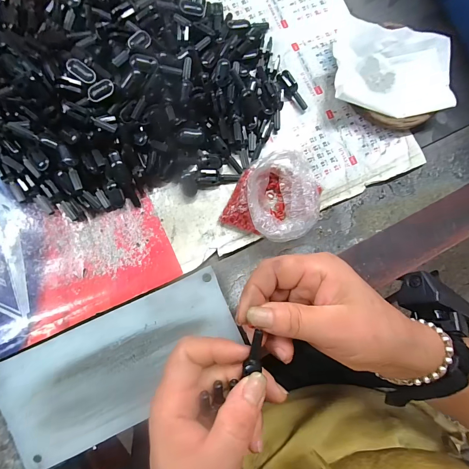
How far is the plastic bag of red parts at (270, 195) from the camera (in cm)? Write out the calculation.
Opposite edges: (221, 213), (319, 213)
Actual size ≈ 9.0 cm
Apparent size = 319 − 221 = 98 px
Focal length ≈ 290 px
Distance from the camera = focal length × actual size ÷ apparent size = 290 × 9.0 ÷ 98 = 26.6 cm
